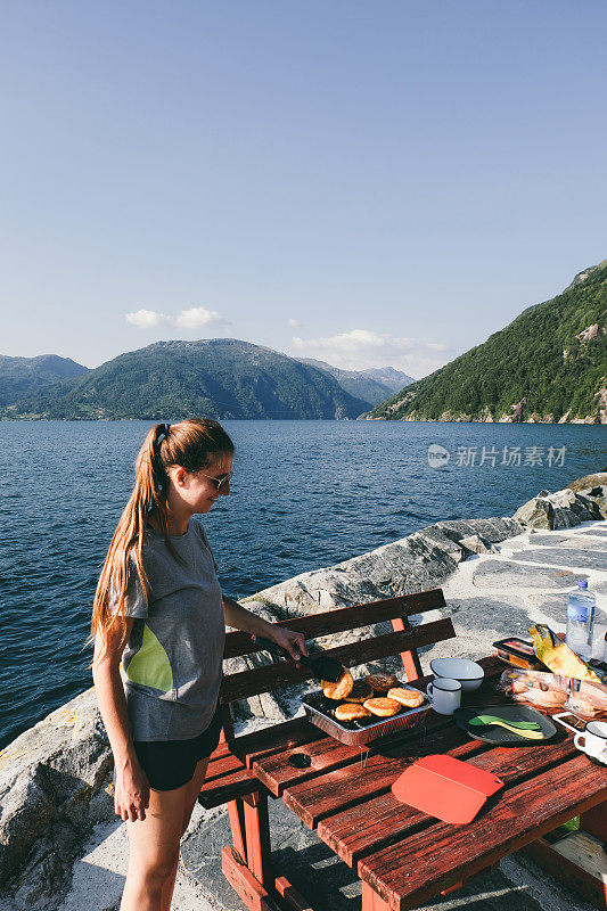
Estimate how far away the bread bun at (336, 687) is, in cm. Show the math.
Edge pixels: (323, 694), (353, 679)
Actual span ≈ 17.0 cm
Span in pixels = √((353 − 323)² + (694 − 679)²) = 34 px
Focal length ≈ 530 px
Distance = focal length × actual span ÷ span in pixels = 530 × 17.0 ÷ 34 = 265.0 cm
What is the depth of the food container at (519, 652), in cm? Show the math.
Edge pixels: (493, 644), (545, 667)
Actual span ≈ 37.0 cm
Span in pixels = √((545 − 493)² + (667 − 644)²) = 57 px
Distance = focal length × actual span ÷ span in pixels = 530 × 37.0 ÷ 57 = 344.0 cm
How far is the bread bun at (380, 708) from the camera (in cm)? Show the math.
Edge pixels: (363, 706), (401, 706)
Actual span ≈ 18.9 cm
Span in pixels = 401 − 363 = 38 px
Distance = focal length × actual span ÷ span in pixels = 530 × 18.9 ÷ 38 = 263.6 cm
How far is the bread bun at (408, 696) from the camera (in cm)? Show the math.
Edge pixels: (387, 694), (425, 700)
Actual span ≈ 19.5 cm
Span in pixels = √((425 − 387)² + (700 − 694)²) = 38 px
Distance = focal length × actual span ÷ span in pixels = 530 × 19.5 ÷ 38 = 272.0 cm
